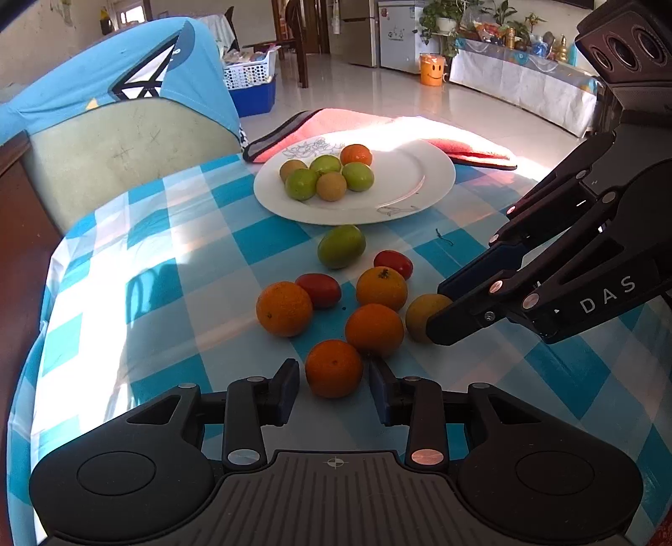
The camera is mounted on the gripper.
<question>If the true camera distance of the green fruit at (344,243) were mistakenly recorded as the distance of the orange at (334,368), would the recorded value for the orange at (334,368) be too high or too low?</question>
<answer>too high</answer>
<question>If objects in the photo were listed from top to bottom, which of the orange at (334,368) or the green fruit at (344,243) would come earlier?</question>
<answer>the green fruit</answer>
